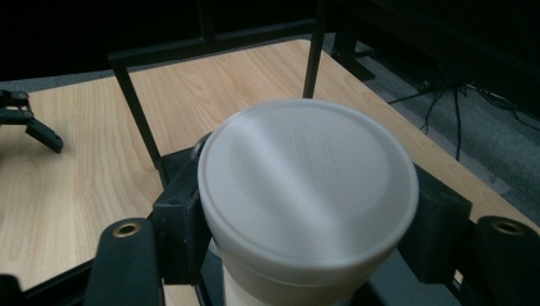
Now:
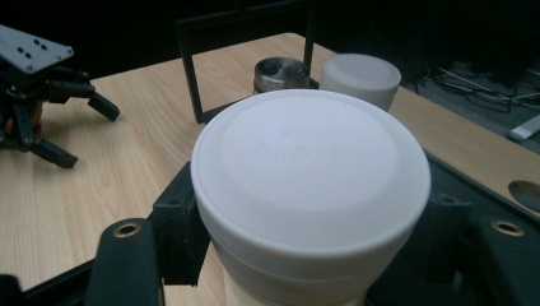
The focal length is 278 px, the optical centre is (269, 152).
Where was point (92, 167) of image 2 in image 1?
[8, 223]
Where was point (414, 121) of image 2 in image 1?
hidden
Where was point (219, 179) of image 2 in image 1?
moved
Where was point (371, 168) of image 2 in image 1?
moved
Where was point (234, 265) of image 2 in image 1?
on the gripper
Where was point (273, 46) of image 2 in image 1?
[279, 57]
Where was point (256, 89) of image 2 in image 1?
hidden
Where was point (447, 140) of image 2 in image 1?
hidden
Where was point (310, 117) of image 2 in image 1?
moved
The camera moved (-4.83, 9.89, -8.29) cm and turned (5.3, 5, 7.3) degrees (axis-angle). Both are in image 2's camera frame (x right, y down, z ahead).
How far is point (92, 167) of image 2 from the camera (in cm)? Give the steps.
In image 1: (8, 223)
Lens distortion: small
Corrected for the turn = (8, 223) rotated by (-5.3, -5, -7.3) degrees = (-38, 298)
Parallax in y = 298 - 167 = 131 px
Pixels from centre = 298 - 152 = 146 px
Depth = (focal length × move down - pixels from centre × move ahead) / parallax = (278 × 9.89 - 146 × (-8.29)) / 131 = (2749.42 - (-1210.34)) / 131 = 3959.76 / 131 = 30.2 cm
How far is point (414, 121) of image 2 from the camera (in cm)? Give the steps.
In image 1: hidden, so can't triangulate
Depth by eye ≈ 36.0 cm
